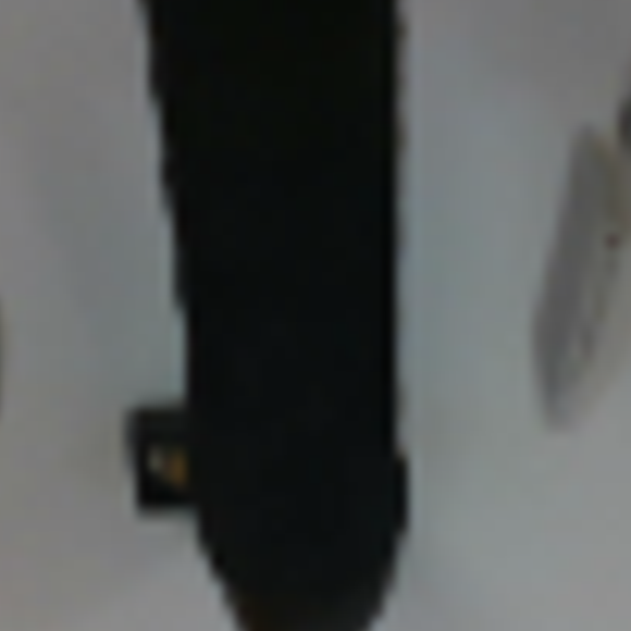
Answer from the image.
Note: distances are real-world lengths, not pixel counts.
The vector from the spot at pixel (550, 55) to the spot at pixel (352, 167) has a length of 8.3 cm.
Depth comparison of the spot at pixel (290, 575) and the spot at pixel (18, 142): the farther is the spot at pixel (18, 142).
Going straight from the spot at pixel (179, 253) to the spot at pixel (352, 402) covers 2.9 cm.
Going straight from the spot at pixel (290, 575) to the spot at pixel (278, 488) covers 1.6 cm.
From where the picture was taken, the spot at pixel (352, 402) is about 16.8 cm away.
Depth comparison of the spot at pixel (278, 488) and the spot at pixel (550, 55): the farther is the spot at pixel (550, 55).
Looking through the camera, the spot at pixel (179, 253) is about 16.2 cm away.
